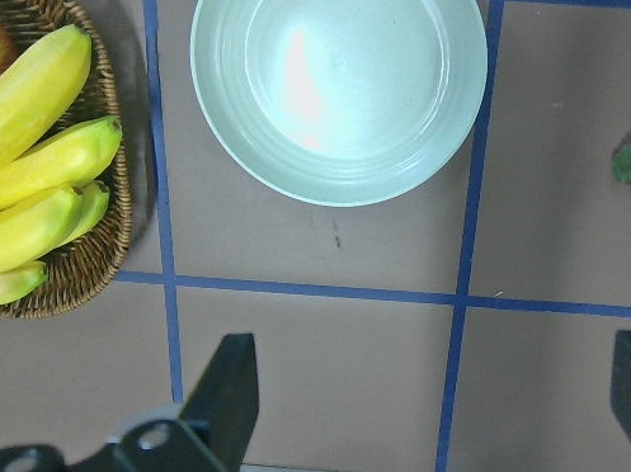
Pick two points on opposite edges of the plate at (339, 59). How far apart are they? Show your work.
Real span ≈ 19.5 cm
Edges: (191, 55), (485, 55)
Apparent span = 485 - 191 = 294 px
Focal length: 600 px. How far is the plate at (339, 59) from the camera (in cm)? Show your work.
Depth = focal length * real span / apparent span = 600 * 19.5 / 294 = 39.8 cm
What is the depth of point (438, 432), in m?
0.525
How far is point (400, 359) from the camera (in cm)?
50.0
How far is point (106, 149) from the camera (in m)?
0.387
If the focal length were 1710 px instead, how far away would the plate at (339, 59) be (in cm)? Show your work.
Depth = focal length * real span / apparent span = 1710 * 19.5 / 294 = 113.4 cm
